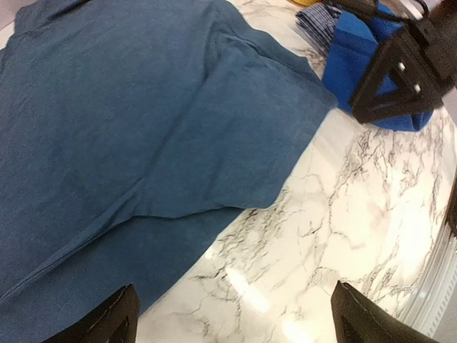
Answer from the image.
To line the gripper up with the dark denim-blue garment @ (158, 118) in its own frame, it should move 75 mm to the left and 45 mm up.
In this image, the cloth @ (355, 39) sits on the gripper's right.
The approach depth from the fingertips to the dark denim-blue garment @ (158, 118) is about 166 mm.
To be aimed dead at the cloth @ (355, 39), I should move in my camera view up.
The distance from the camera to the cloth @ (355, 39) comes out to 255 mm.
